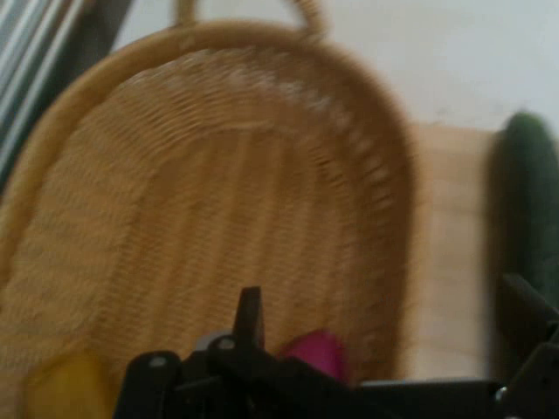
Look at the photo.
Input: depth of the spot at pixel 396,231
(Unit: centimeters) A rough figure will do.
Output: 32
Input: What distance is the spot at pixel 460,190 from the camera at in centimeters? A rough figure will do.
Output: 37
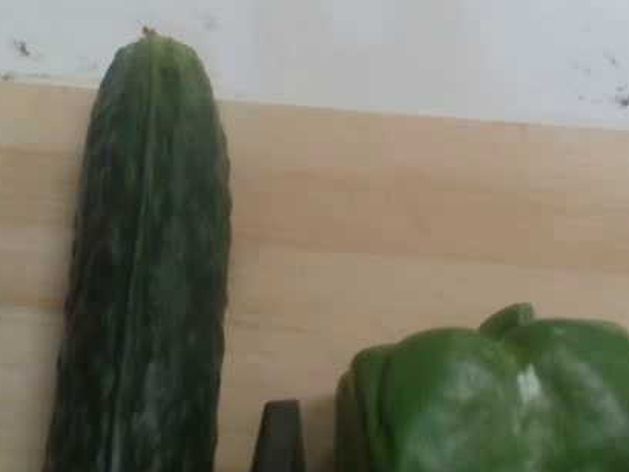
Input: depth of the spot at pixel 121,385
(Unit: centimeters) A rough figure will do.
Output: 21
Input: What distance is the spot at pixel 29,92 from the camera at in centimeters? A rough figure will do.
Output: 28
